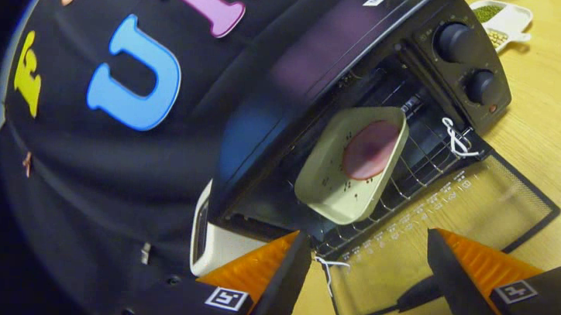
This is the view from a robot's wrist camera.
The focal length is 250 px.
Depth of the door handle @ (420,292) from the viewer? Use a full sentence. Answer: The camera sees the door handle @ (420,292) at a depth of 8.4 inches.
Of the two, the black toaster oven @ (341,70) and the spot at pixel (320,243), which one is farther back? Use a full sentence. Answer: Looking at the black toaster oven @ (341,70) and the spot at pixel (320,243), the one further back is the spot at pixel (320,243).
Which is nearer to us in this shot, the spot at pixel (162,218) or the white dish @ (504,22)? Use a full sentence. Answer: Checking the spot at pixel (162,218) against the white dish @ (504,22), the one with less depth is the white dish @ (504,22).
If I'm looking through this camera, how far away is the pale square plate @ (335,185)? Use a full sentence. Answer: The depth at the pale square plate @ (335,185) is 11.0 inches.
